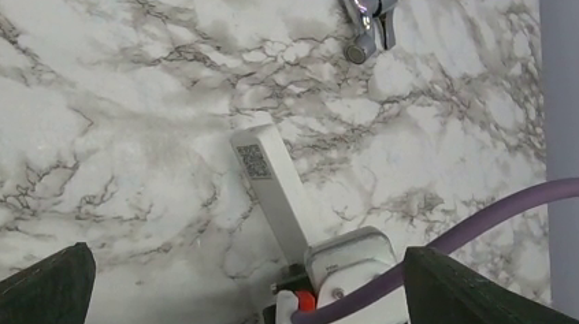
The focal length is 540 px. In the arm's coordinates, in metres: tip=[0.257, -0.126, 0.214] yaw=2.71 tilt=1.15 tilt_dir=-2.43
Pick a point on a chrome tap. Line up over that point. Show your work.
Chrome tap: pixel (367, 3)
Where the gripper would land: (18, 257)
Gap right in the picture: about 0.280 m
Gap up in the picture: about 0.227 m
Picture right, in the arm's axes = (cos(yaw), sin(yaw)) = (cos(2.71), sin(2.71)) = (-0.908, 0.418)
Picture up, in the arm's axes = (-sin(yaw), cos(yaw)) = (-0.418, -0.908)
Move = gap right * picture right + gap up * picture up = 0.280 * (-0.908, 0.418) + 0.227 * (-0.418, -0.908) = (-0.349, -0.089) m
New position = tip + move = (0.257, -0.126) + (-0.349, -0.089) = (-0.092, -0.215) m
Length of the move = sqrt((-0.349)^2 + (-0.089)^2) = 0.360 m
Lined up to begin with (within 0.02 m)? 0.360 >= 0.02, so no
